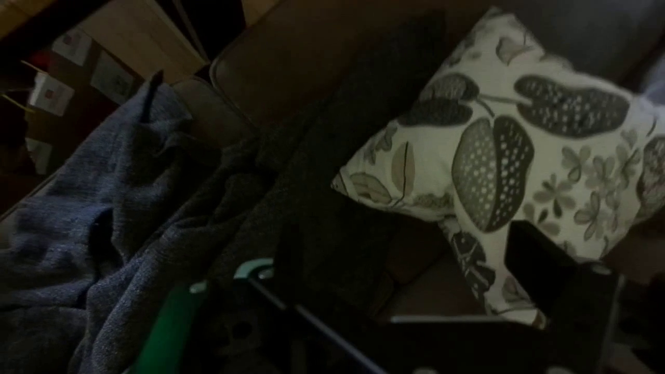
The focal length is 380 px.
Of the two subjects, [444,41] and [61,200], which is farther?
[444,41]

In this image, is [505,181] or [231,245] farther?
[231,245]

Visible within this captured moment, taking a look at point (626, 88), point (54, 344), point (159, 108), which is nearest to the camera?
point (54, 344)

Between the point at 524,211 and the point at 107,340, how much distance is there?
0.58 meters

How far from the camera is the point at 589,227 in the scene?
46.7 centimetres

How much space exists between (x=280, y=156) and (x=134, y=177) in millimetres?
235

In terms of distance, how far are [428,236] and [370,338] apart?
2.310 feet

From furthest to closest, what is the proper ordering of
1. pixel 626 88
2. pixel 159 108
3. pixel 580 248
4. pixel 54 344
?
1. pixel 626 88
2. pixel 159 108
3. pixel 54 344
4. pixel 580 248

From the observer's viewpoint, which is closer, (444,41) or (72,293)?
(72,293)

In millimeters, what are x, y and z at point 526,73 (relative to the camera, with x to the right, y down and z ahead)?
(245, -148, 488)

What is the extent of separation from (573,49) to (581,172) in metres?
0.40

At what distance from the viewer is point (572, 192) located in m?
0.47

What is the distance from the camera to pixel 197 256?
1.828ft

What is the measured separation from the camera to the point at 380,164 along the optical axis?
0.51 m

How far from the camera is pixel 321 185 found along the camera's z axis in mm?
602

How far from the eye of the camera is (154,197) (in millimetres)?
592

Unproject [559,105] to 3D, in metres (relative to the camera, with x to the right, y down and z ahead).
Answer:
(0.281, -0.104, 0.476)

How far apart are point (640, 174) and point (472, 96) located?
0.23 m

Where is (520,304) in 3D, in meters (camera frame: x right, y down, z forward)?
(0.220, 0.137, 0.452)

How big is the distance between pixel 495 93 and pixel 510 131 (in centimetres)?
5.3

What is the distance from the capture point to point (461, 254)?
516mm

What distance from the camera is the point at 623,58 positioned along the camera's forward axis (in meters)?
0.77

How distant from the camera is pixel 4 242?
631 millimetres
